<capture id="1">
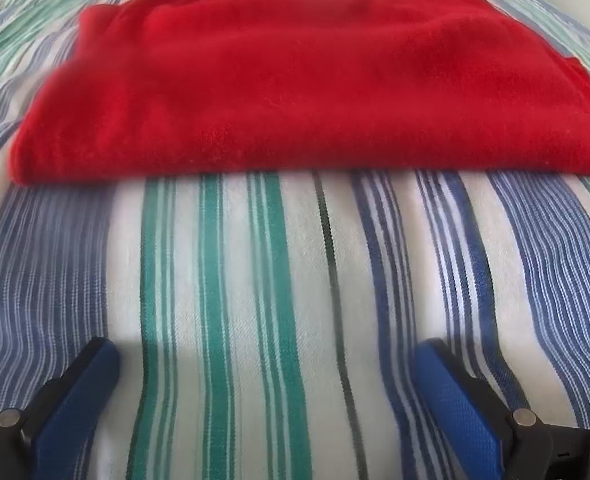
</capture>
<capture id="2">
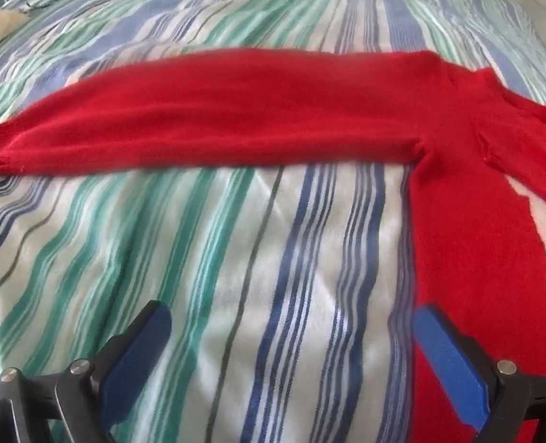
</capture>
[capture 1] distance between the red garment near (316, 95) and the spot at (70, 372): 121 mm
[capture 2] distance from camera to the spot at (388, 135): 170 mm
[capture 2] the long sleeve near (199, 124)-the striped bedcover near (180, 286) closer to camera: The striped bedcover
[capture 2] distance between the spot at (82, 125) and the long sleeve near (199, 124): 79 mm
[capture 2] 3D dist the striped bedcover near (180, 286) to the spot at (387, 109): 180 mm
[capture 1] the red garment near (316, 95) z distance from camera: 123 mm
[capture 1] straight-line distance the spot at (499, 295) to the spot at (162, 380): 100 mm
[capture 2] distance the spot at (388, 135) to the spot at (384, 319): 113 mm
